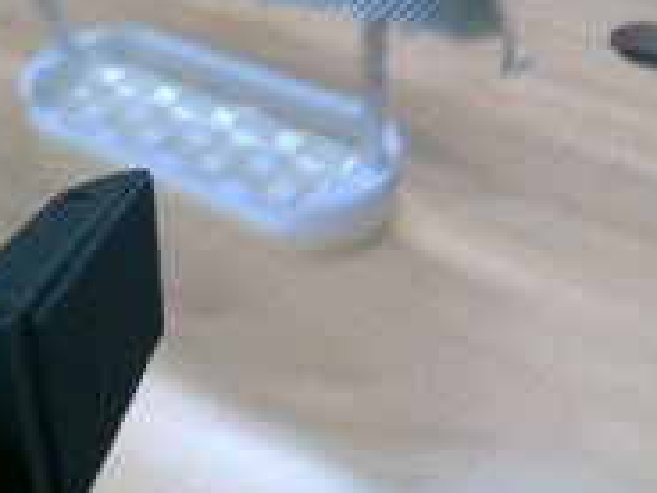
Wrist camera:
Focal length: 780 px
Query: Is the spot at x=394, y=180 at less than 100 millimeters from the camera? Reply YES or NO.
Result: NO
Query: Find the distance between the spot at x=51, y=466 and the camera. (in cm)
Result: 7 centimeters
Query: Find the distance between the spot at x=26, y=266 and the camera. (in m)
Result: 0.08 meters
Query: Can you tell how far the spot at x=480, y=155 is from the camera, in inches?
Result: 12 inches
